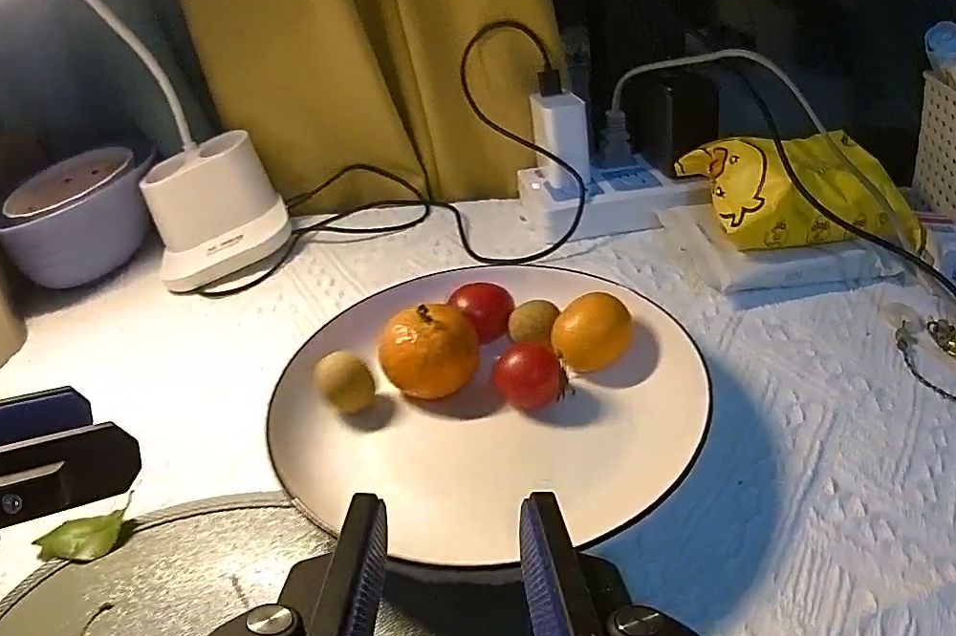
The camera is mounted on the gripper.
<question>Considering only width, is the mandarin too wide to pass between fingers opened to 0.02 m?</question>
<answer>yes</answer>
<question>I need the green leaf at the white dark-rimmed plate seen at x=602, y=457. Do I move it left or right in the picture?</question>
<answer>right</answer>
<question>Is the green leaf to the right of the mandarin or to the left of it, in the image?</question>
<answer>left</answer>
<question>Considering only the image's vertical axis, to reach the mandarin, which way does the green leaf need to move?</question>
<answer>up</answer>
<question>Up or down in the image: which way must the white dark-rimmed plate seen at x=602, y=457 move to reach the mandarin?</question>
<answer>up</answer>
